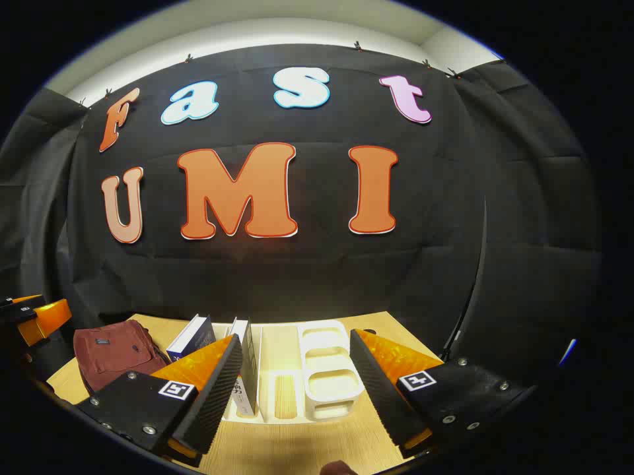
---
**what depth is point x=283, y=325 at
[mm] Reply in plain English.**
Point x=283, y=325 sits 428 mm from the camera.

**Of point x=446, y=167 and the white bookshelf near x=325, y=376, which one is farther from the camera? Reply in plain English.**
Depth comparison of the white bookshelf near x=325, y=376 and point x=446, y=167: the farther is point x=446, y=167.

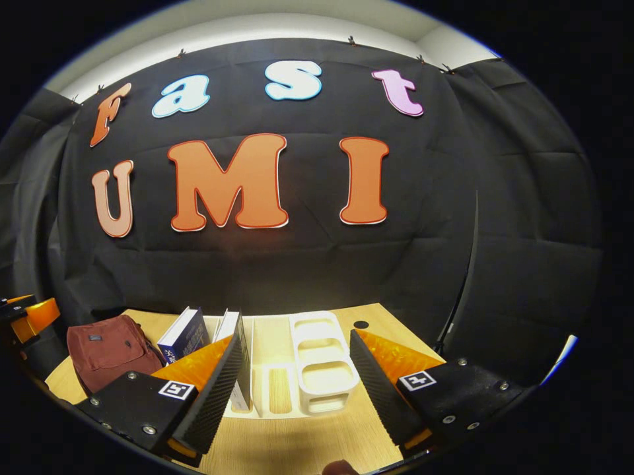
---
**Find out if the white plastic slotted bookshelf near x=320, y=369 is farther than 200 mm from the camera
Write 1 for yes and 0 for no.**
1

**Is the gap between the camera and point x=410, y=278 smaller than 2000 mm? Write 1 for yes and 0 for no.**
1

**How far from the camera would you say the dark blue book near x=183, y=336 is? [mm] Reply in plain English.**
Looking through the camera, the dark blue book near x=183, y=336 is about 265 mm away.

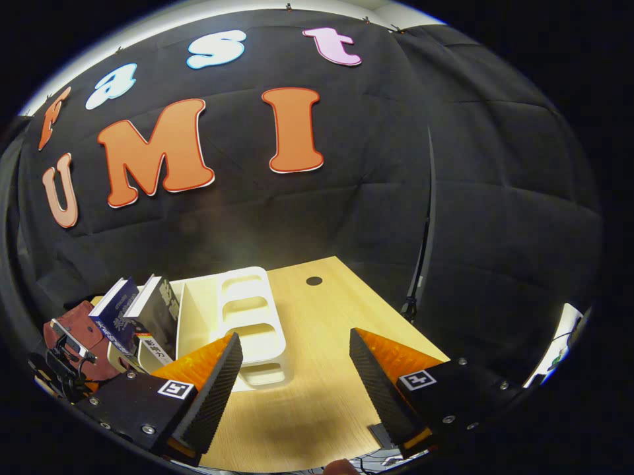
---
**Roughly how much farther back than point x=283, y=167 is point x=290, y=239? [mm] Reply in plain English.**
With point x=283, y=167 set to zero depth, point x=290, y=239 sits at 144 mm.

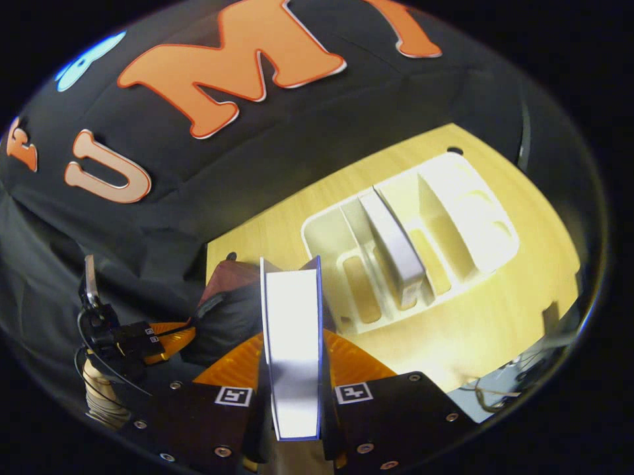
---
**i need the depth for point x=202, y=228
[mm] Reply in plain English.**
The distance from the camera to point x=202, y=228 is 697 mm.

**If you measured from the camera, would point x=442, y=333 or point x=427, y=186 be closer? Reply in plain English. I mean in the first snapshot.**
Of the two, point x=442, y=333 and point x=427, y=186, the one nearest the camera is point x=427, y=186.

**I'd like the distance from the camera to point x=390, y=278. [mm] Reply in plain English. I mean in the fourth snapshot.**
Judging by eye, point x=390, y=278 is 449 mm from the camera.

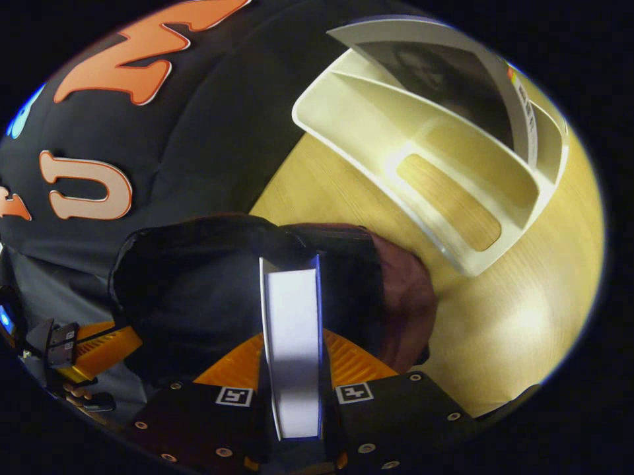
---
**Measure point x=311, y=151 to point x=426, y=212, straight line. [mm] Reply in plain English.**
Point x=311, y=151 and point x=426, y=212 are 346 mm apart.

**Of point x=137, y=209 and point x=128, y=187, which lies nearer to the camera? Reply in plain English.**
From the camera's viewpoint, the closer of point x=137, y=209 and point x=128, y=187 is point x=128, y=187.

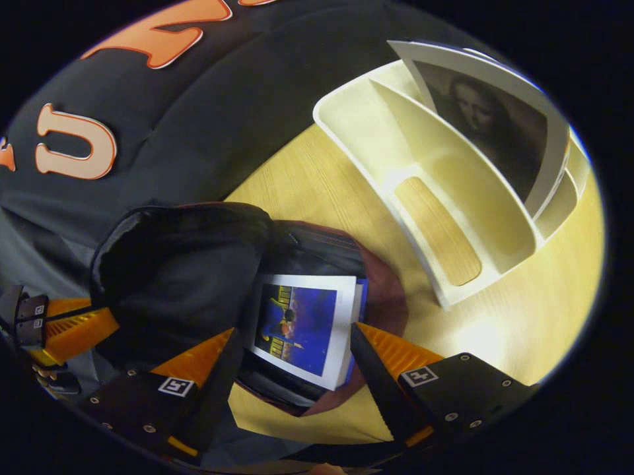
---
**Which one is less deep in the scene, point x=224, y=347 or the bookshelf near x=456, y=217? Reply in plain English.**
Of point x=224, y=347 and the bookshelf near x=456, y=217, the one in front from the camera's view is point x=224, y=347.

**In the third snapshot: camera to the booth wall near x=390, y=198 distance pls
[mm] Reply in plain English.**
The z-distance from the camera to the booth wall near x=390, y=198 is 739 mm.

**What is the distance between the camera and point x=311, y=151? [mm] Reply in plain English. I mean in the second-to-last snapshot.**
Relative to the camera, point x=311, y=151 sits at a depth of 490 mm.

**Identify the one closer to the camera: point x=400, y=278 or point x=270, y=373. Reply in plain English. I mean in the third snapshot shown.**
Of point x=400, y=278 and point x=270, y=373, the shallower in depth is point x=270, y=373.

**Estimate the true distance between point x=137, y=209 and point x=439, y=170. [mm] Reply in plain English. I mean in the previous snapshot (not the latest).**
Straight-line distance, point x=137, y=209 to point x=439, y=170: 678 mm.

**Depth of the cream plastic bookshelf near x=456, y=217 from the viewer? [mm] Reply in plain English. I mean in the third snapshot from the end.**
The cream plastic bookshelf near x=456, y=217 has a depth from the camera of 301 mm.

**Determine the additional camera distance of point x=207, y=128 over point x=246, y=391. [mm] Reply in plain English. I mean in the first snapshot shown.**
From the viewpoint, point x=207, y=128 is farther than point x=246, y=391 by approximately 244 mm.

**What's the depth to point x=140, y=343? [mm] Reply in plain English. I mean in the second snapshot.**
The distance between the camera and point x=140, y=343 comes out to 328 mm.

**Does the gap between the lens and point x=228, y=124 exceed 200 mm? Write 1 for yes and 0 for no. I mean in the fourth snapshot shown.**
1

